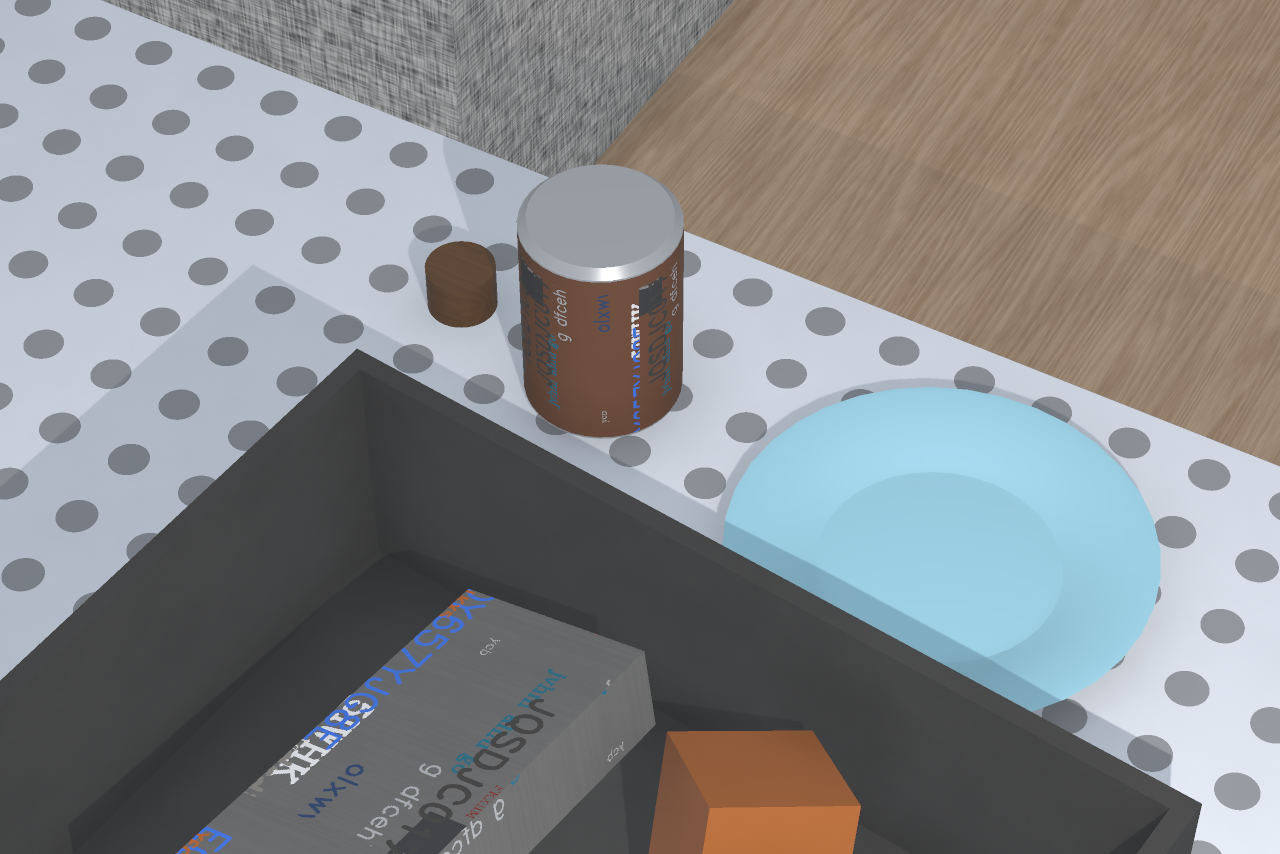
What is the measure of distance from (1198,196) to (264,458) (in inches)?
51.82

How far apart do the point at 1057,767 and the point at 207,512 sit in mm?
350

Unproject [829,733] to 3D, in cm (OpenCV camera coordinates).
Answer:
(7.6, 12.3, 123.4)

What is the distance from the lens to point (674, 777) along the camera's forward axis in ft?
3.89

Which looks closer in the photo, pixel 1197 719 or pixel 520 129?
pixel 1197 719

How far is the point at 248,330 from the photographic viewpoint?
57.45 inches

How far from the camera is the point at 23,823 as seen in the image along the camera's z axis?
1.21 m

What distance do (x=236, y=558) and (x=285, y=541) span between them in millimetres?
33

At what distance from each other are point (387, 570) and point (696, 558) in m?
0.20

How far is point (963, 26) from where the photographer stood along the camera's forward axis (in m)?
2.54

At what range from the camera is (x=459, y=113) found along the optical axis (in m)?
2.17

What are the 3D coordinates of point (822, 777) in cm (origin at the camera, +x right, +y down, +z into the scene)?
(7.0, 13.5, 117.7)

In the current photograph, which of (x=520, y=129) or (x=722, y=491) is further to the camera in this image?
(x=520, y=129)

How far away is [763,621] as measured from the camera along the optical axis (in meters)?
1.21

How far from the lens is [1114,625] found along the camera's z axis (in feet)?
4.33

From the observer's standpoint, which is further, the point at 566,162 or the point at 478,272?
the point at 566,162

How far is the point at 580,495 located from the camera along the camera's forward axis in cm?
123.5
